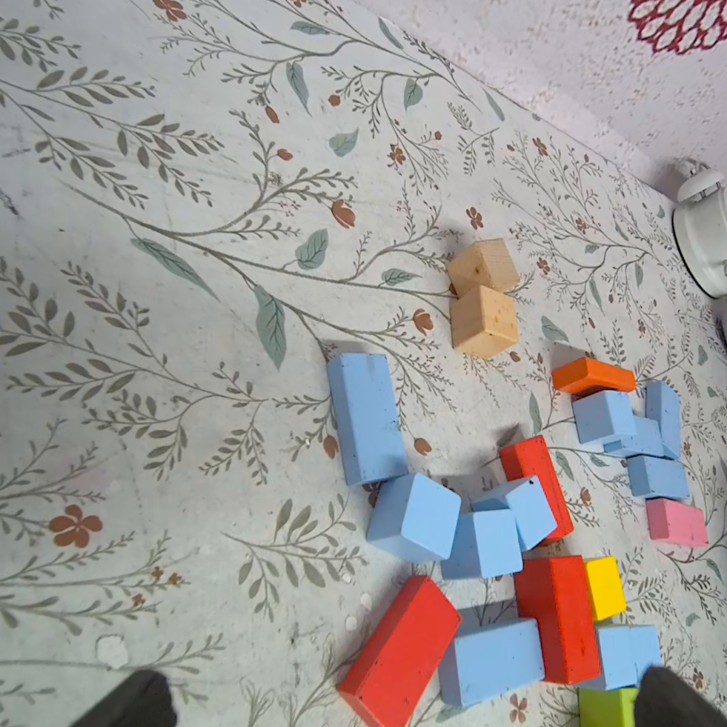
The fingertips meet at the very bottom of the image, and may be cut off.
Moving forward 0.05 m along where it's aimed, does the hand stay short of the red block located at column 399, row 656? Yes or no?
yes
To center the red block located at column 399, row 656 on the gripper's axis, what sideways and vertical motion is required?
Shift 0.006 m left and 0.101 m down.
